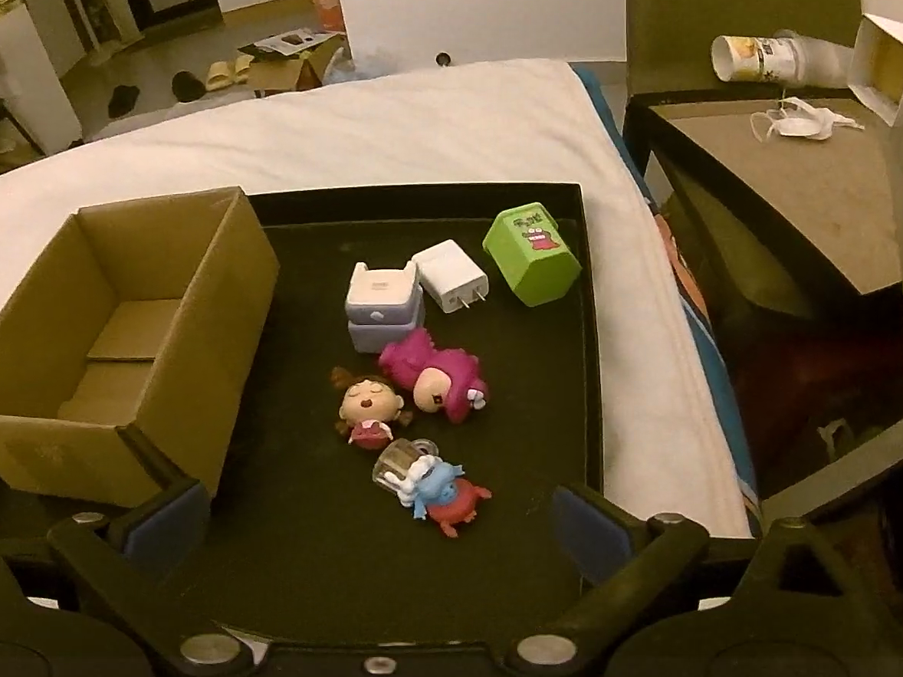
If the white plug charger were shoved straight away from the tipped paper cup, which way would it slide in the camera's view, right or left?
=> Left.
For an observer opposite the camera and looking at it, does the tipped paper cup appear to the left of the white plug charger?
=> Yes.
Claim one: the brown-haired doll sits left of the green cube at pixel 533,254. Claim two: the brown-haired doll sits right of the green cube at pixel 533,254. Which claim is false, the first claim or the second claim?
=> The second claim.
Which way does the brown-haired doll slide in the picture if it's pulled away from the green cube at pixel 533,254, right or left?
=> Left.
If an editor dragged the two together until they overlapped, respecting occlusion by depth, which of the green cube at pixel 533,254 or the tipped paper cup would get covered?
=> The tipped paper cup.
